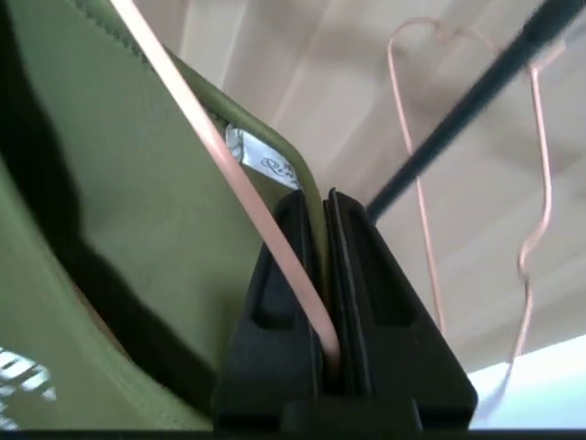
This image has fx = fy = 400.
**I want to know how far pixel <486, 185> is from the camera. Give it in centimetres. Roughly is fine.**
78 centimeters

**Camera distance of pixel <530, 202> in centimetres? Roughly is fine.**
81 centimeters

**Next, the distance between pixel <431, 80> and pixel <581, 226>. Give it in centimetres. Roughly is fine.**
50 centimeters

